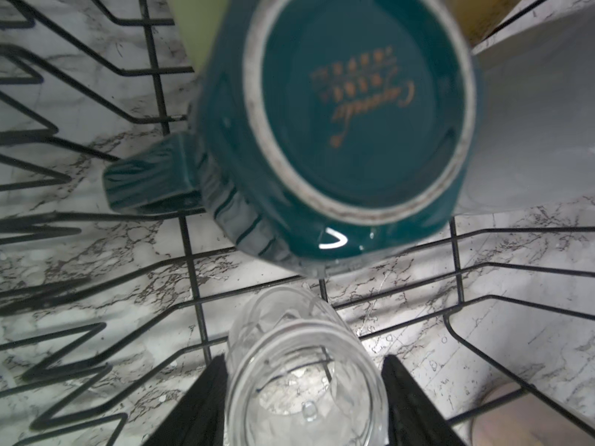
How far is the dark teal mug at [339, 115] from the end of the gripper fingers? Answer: Around 8.6 centimetres.
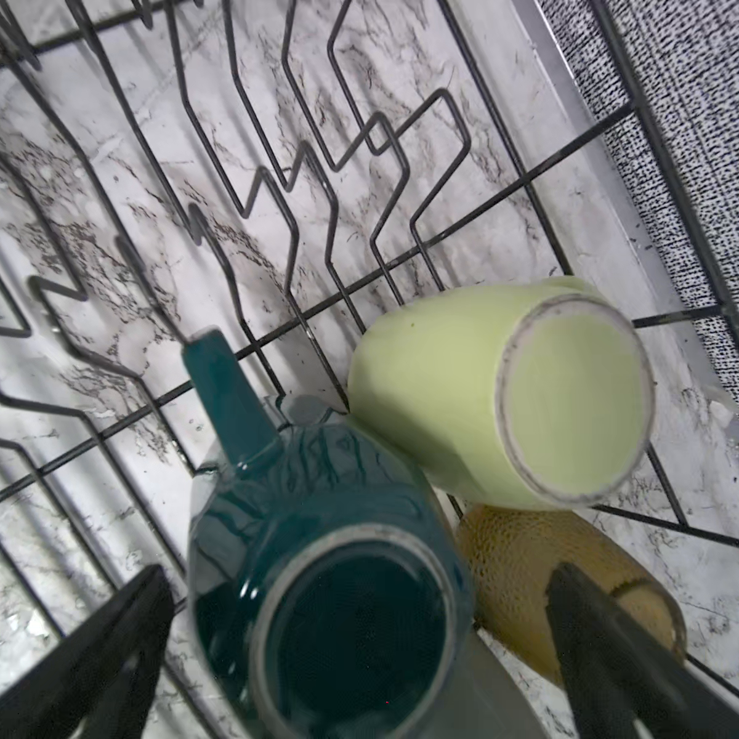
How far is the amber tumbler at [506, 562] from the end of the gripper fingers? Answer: Around 12.2 centimetres.
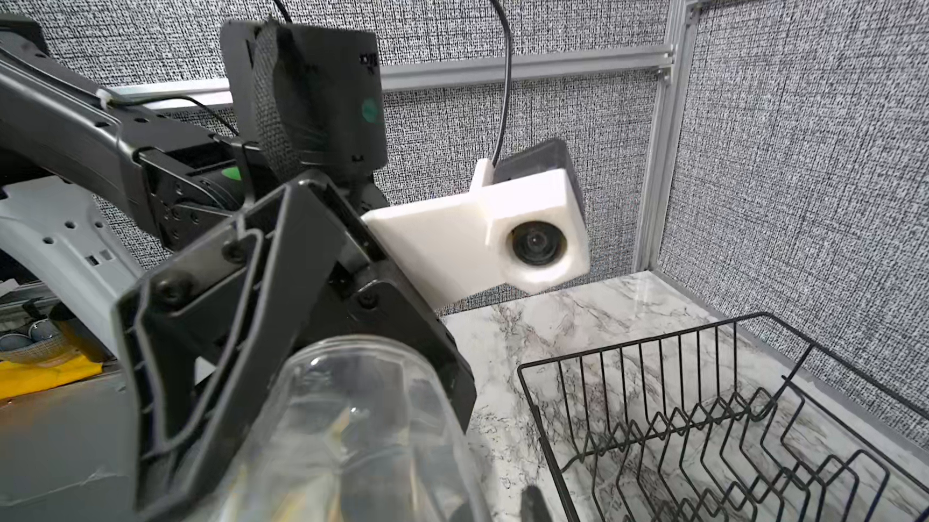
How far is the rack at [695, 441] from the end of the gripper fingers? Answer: Around 44.1 centimetres.
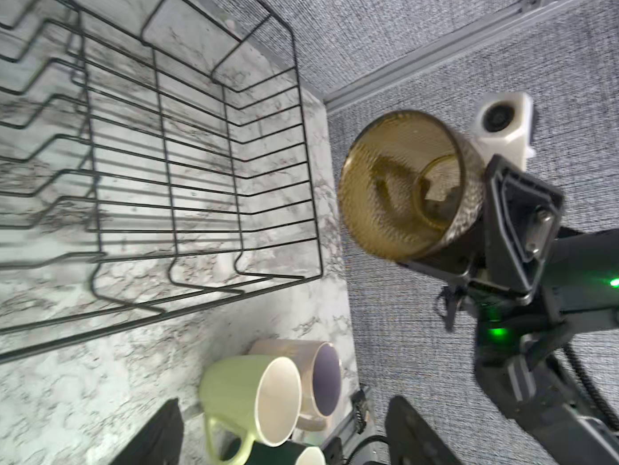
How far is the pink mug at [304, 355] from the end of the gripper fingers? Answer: Around 29.4 centimetres.
